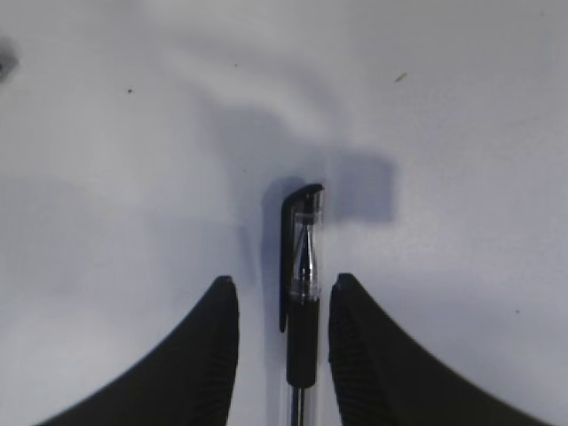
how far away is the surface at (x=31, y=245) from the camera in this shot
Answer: 14.5 centimeters
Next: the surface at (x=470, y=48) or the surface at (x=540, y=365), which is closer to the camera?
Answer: the surface at (x=470, y=48)
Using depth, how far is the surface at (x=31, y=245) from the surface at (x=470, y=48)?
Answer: 15.4 centimeters
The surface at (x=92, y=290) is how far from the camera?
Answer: 14.9 centimeters
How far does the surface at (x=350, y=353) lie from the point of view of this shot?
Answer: 9.2 centimeters
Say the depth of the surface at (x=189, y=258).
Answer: 14.8 centimeters
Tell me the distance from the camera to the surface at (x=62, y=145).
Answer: 13.8 centimeters
